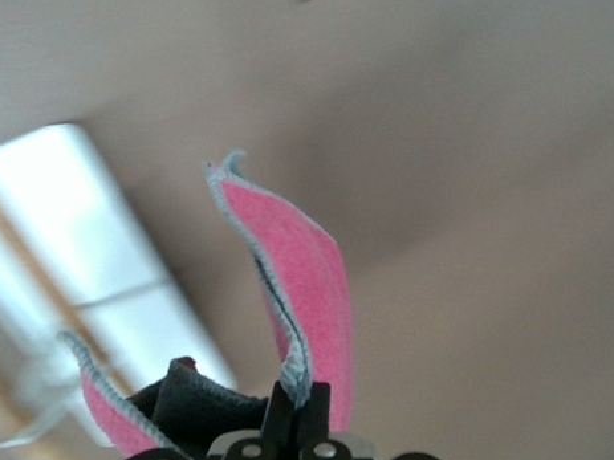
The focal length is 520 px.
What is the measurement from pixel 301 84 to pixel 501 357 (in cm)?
31.9

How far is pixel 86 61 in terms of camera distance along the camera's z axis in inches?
12.77

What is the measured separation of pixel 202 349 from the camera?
0.403m

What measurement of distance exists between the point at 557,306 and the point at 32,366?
1.477ft

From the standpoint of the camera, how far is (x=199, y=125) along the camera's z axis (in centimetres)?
35.1

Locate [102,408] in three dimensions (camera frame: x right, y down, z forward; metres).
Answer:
(-0.064, 0.056, 0.163)

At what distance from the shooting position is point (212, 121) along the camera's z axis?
1.156 feet

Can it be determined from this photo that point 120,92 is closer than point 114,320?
Yes

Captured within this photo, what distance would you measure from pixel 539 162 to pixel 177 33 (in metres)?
0.296

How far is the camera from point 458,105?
15.17 inches

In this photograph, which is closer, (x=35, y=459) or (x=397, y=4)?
(x=35, y=459)

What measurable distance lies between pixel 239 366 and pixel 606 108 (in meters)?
0.371

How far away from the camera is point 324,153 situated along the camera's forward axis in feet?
1.236

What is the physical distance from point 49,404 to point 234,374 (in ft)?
0.459

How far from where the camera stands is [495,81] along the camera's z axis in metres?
0.385

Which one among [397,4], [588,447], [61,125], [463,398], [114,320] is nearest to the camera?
[61,125]

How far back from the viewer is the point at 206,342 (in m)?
0.408

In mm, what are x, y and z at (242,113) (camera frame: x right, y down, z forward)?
(-44, -80, 355)

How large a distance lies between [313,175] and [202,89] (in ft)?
0.322

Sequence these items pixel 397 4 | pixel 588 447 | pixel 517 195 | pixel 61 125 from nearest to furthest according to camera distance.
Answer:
1. pixel 61 125
2. pixel 397 4
3. pixel 517 195
4. pixel 588 447

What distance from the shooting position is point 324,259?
6.69 inches

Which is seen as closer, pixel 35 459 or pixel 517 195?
pixel 35 459

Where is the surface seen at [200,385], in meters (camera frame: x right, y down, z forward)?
(-0.032, 0.047, 0.157)
